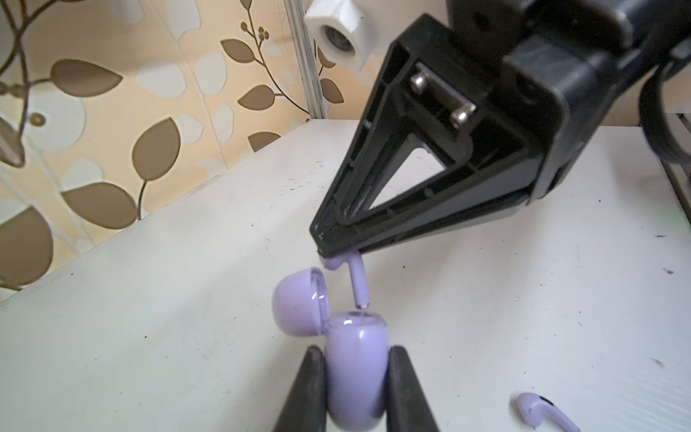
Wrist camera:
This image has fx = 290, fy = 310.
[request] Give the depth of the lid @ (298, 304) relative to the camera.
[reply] ~101 mm
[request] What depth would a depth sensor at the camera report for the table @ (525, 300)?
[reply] ~248 mm
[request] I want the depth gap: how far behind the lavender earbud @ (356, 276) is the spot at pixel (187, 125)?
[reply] ~460 mm
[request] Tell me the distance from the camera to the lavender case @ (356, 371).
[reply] ~83 mm
